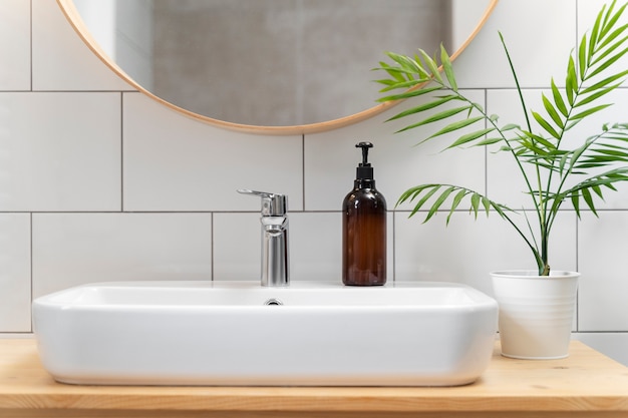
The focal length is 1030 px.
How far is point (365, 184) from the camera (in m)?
1.599
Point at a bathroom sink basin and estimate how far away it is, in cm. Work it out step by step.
Location: (266, 334)
Edge pixels: (37, 334), (495, 334)
Apparent span = 495 - 37 = 458 px
True span: about 59.2 cm
Distance = focal length * true span / apparent span = 1030 * 59.2 / 458 = 133.1 cm
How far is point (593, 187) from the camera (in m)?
1.557
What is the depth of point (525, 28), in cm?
169.4
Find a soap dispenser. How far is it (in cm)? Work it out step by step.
Location: (364, 229)
Edge pixels: (363, 285), (364, 142)
Apparent span = sqrt((364 - 363)^2 + (285 - 142)^2) = 143 px
True span: about 22.1 cm
Distance = focal length * true span / apparent span = 1030 * 22.1 / 143 = 159.2 cm
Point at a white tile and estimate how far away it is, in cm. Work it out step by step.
Location: (387, 159)
Edge pixels: (305, 169), (484, 149)
Apparent span = sqrt((484 - 305)^2 + (169 - 149)^2) = 180 px
True span: about 29.7 cm
Distance = focal length * true span / apparent span = 1030 * 29.7 / 180 = 169.9 cm
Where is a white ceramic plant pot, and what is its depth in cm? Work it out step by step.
Location: (535, 313)
Edge pixels: (533, 272), (539, 359)
Apparent span = sqrt((539 - 533)^2 + (359 - 272)^2) = 87 px
True span: about 12.8 cm
Distance = focal length * true span / apparent span = 1030 * 12.8 / 87 = 151.5 cm
